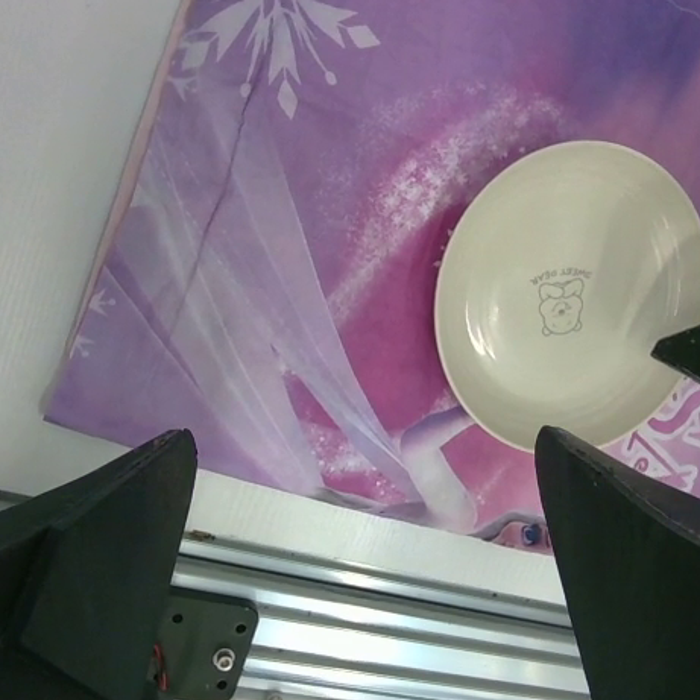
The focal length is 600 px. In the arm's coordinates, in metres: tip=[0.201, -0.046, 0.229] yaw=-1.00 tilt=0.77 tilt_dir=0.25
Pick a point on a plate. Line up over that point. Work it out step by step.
Plate: at (576, 261)
Where the gripper would land: (261, 348)
Gap right in the image: about 0.205 m
Gap up in the image: about 0.051 m
Image right, in the arm's axes = (cos(yaw), sin(yaw)) = (cos(-1.00), sin(-1.00)) = (0.540, -0.841)
Image up, in the arm's axes = (-sin(yaw), cos(yaw)) = (0.841, 0.540)
Move = gap right * image right + gap up * image up = 0.205 * (0.540, -0.841) + 0.051 * (0.841, 0.540) = (0.154, -0.145) m
Goal = tip + move = (0.201, -0.046) + (0.154, -0.145) = (0.355, -0.191) m
Length of the move = sqrt(0.154^2 + (-0.145)^2) = 0.212 m
Lined up already (within 0.02 m)? 0.212 >= 0.02, so no
